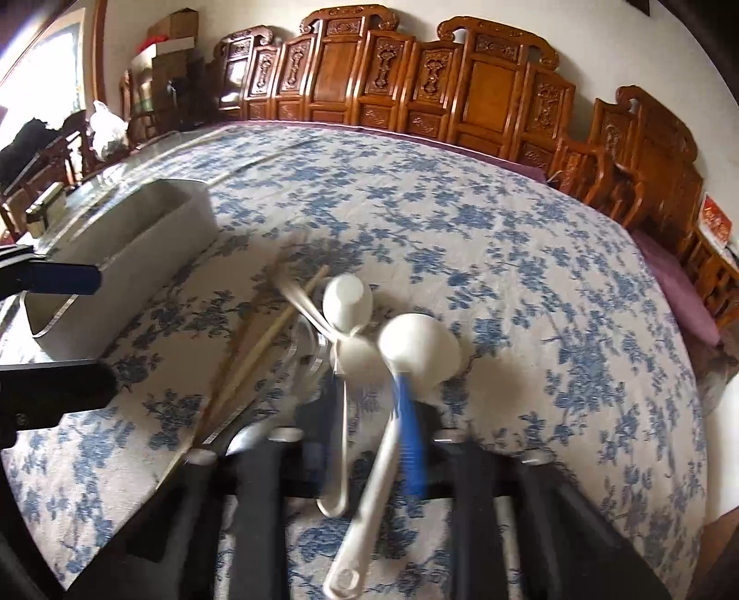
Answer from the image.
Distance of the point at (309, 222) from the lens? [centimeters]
Roughly 26.9 centimeters
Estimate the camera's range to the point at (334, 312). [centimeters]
Roughly 16.8 centimeters
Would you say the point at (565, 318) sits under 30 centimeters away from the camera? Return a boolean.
True
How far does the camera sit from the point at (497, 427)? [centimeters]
Roughly 14.4 centimeters
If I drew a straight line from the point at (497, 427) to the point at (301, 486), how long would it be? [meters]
Roughly 0.124 meters
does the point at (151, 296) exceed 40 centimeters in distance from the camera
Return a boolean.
False
